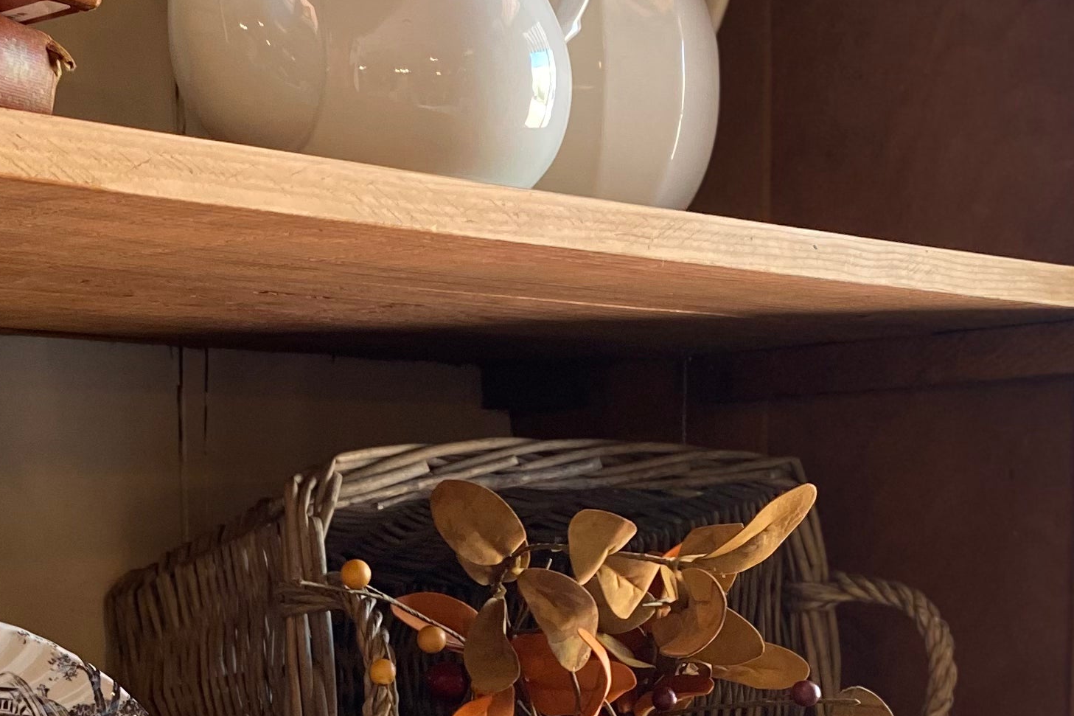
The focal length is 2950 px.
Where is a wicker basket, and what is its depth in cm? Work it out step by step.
Location: (322, 641)
Edge pixels: (113, 660), (922, 594)
Apparent size = sqrt((922 - 113)^2 + (660 - 594)^2) = 812 px
Physical size ≈ 33.2 cm
Depth = focal length * physical size / apparent size = 2950 * 33.2 / 812 = 120.6 cm
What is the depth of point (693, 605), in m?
1.065
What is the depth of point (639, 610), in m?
1.074
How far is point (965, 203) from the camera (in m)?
1.327
